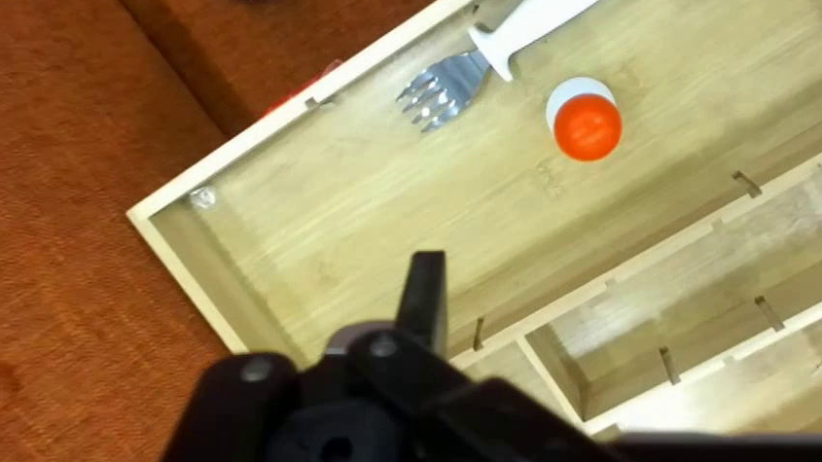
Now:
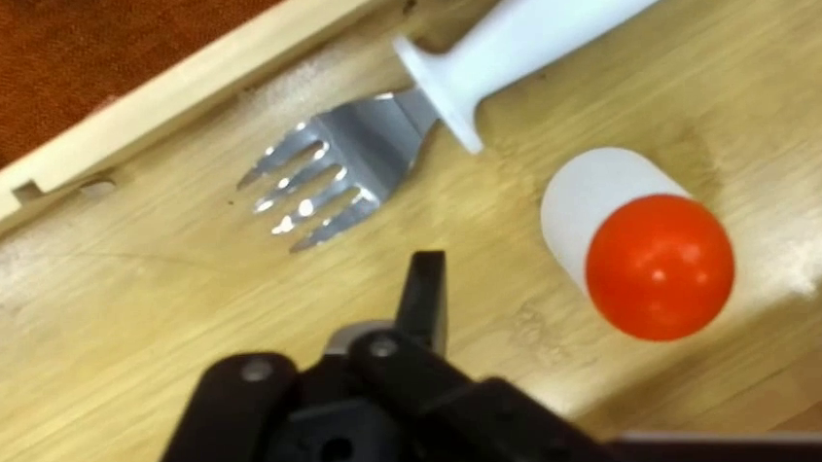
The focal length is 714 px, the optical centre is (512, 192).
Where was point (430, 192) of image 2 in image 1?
[489, 102]
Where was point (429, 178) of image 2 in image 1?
[489, 95]
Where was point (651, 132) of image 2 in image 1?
[604, 68]
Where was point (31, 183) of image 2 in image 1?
[308, 98]
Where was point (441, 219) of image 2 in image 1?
[495, 117]
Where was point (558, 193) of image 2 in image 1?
[551, 99]
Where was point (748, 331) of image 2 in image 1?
[665, 176]
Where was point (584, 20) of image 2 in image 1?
[560, 12]
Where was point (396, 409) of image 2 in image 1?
on the gripper
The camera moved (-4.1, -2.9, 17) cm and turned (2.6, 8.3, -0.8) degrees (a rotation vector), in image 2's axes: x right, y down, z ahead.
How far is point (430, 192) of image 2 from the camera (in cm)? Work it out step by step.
In image 1: (489, 102)
Lens distortion: small
Corrected for the turn = (489, 102) rotated by (-2.6, -8.3, 0.8) degrees = (386, 133)
Parallax in y = 133 − 192 = -59 px
Pixels from centre = 133 − 192 = -59 px
Depth = (focal length × move down − pixels from centre × move ahead) / parallax = (714 × (-2.9) − (-59) × 17) / (-59) = (-2070.6 − (-1003)) / (-59) = -1067.6 / (-59) = 18.1 cm
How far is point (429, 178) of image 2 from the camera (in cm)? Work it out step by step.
In image 1: (489, 95)
Lens distortion: small
Corrected for the turn = (489, 95) rotated by (-2.6, -8.3, 0.8) degrees = (386, 126)
Parallax in y = 126 − 178 = -52 px
Pixels from centre = 126 − 192 = -66 px
Depth = (focal length × move down − pixels from centre × move ahead) / parallax = (714 × (-2.9) − (-66) × 17) / (-52) = (-2070.6 − (-1122)) / (-52) = -948.6 / (-52) = 18.2 cm
